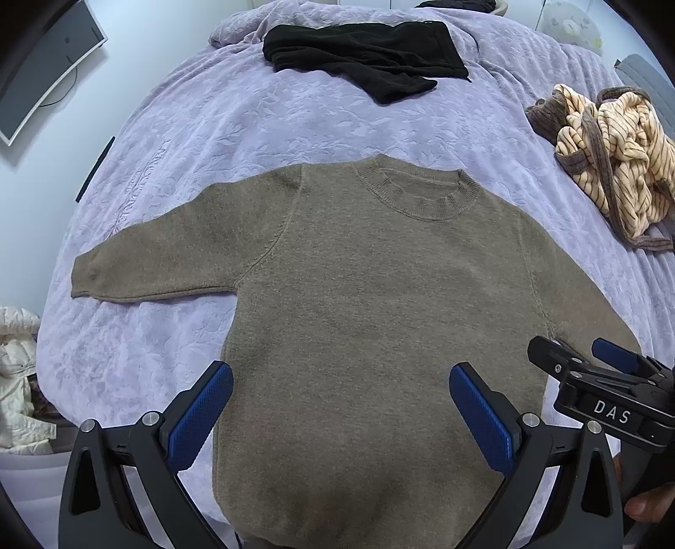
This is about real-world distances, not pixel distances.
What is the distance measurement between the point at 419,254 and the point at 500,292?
114mm

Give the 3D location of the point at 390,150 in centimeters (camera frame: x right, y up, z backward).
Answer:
(7.4, 19.6, -33.8)

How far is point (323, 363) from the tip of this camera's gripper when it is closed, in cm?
13.6

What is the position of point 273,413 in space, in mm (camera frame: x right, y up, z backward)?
(-68, -133, -240)

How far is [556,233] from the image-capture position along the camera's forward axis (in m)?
0.297

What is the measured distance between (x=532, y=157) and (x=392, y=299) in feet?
1.325

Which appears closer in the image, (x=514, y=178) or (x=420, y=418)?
(x=420, y=418)

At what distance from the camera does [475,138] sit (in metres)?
0.350

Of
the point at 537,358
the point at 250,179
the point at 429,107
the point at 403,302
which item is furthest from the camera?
the point at 429,107

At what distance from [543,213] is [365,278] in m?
0.316

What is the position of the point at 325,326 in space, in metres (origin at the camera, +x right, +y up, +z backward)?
(-0.014, -0.043, -0.269)

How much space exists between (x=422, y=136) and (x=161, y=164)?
45.4 cm

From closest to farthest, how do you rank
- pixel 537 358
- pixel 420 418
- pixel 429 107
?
pixel 537 358, pixel 420 418, pixel 429 107

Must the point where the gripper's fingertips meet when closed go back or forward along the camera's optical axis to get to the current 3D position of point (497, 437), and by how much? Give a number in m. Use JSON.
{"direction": "back", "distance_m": 0.070}

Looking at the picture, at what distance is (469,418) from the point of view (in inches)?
3.33

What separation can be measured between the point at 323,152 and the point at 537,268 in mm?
347

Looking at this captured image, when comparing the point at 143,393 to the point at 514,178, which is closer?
the point at 143,393

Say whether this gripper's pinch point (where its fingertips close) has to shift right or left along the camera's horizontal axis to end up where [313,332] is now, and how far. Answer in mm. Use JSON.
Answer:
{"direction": "left", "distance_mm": 27}

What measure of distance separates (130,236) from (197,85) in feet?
1.539

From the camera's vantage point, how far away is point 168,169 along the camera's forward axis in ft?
1.121

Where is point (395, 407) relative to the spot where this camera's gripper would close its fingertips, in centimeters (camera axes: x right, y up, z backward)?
(5.7, -9.0, -11.0)

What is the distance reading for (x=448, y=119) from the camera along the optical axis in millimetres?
362

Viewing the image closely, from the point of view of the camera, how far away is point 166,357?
26.6 centimetres

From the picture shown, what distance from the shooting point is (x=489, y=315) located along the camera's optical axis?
0.880 feet

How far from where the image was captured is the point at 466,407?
3.52 inches

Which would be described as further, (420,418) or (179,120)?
(179,120)

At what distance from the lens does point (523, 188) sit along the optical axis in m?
0.321
